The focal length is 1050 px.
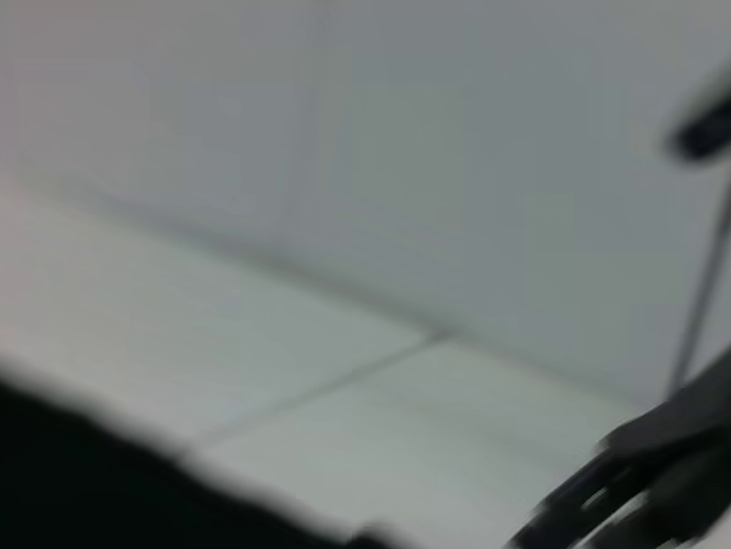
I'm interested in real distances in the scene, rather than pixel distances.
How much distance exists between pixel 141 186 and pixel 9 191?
0.133 m

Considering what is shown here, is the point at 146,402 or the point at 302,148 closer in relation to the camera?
the point at 146,402

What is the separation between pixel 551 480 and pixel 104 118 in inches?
24.09

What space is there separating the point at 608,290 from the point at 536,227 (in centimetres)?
7.9

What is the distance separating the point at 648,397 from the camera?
0.874 m

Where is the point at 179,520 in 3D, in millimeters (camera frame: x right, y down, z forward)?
(-90, 120, 510)

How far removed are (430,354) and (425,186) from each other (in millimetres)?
155

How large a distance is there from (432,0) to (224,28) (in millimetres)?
208

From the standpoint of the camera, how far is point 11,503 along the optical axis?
1.628ft

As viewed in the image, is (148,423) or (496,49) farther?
(496,49)

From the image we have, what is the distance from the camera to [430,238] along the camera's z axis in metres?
0.936

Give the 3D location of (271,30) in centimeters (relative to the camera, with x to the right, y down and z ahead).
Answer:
(-8.7, -22.4, 96.8)

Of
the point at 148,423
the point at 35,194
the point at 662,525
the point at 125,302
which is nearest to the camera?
the point at 662,525

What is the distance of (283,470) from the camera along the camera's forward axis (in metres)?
0.606

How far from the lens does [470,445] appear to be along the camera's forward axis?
0.706 meters

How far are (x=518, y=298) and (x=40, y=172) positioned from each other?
1.734 feet

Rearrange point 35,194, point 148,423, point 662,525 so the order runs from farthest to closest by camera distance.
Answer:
point 35,194 > point 148,423 > point 662,525

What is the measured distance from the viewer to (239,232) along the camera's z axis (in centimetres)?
102.0

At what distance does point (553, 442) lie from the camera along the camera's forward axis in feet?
2.453

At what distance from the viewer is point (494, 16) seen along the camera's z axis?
2.884ft

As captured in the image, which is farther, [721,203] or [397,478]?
[721,203]

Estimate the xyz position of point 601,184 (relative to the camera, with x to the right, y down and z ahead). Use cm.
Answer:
(19.2, -7.3, 86.4)

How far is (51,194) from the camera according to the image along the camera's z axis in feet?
3.559
